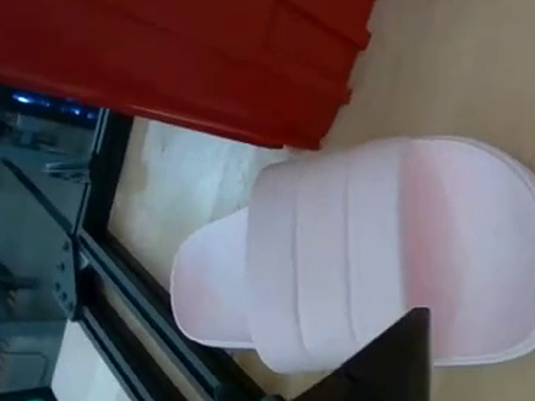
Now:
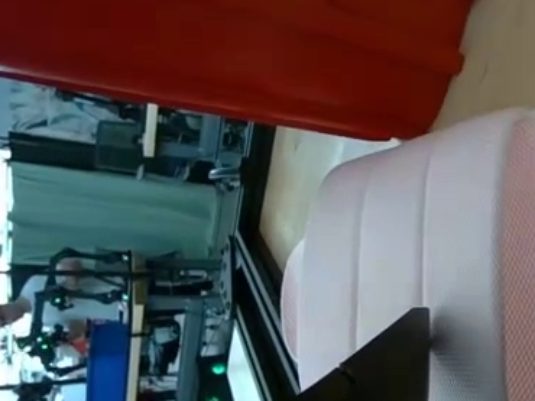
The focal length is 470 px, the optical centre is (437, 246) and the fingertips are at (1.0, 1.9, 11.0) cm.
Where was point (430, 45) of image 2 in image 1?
[326, 80]
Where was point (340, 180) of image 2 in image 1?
[276, 182]
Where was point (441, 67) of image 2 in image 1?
[334, 97]
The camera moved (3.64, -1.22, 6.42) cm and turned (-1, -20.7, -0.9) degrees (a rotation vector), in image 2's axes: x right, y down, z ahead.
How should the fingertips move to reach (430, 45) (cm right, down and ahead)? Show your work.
In image 1: (326, 80)
Lens distortion: small
Without the rotation = (326, 80) rotated by (1, 20.7, 0.9) degrees = (501, 73)
Disparity in x = 501 − 430 = 71 px
Pixels from centre = 501 − 437 = 64 px
Depth = (focal length × move right − pixels from centre × move ahead) / disparity = (470 × 3.64 − 64 × 6.42) / 71 = (1710.8 − 410.88) / 71 = 1299.92 / 71 = 18.3 cm
Right of the camera = (x − centre x) × depth / focal length = (430 − 437) × 18.3 / 470 = -0.3 cm
Down from the camera = (y − centre y) × depth / focal length = (45 − 246) × 18.3 / 470 = -7.8 cm
From the fingertips = (right, down, depth) − fingertips = (-0.3, -7.8, 18.3) − (1.0, 1.9, 11.0) = (-1.3, -9.7, 7.3) cm
Is that point where the fingertips would close? no
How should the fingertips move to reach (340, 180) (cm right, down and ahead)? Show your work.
In image 1: (276, 182)
Lens distortion: small
Without the rotation = (276, 182) rotated by (1, 20.7, 0.9) degrees = (453, 176)
Disparity in x = 453 − 340 = 113 px
Pixels from centre = 453 − 437 = 16 px
Depth = (focal length × move right − pixels from centre × move ahead) / disparity = (470 × 3.64 − 16 × 6.42) / 113 = (1710.8 − 102.72) / 113 = 1608.08 / 113 = 14.2 cm
Right of the camera = (x − centre x) × depth / focal length = (340 − 437) × 14.2 / 470 = -2.9 cm
Down from the camera = (y − centre y) × depth / focal length = (180 − 246) × 14.2 / 470 = -2.0 cm
From the fingertips = (right, down, depth) − fingertips = (-2.9, -2.0, 14.2) − (1.0, 1.9, 11.0) = (-3.9, -3.9, 3.2) cm
Is that point where the fingertips would close? no
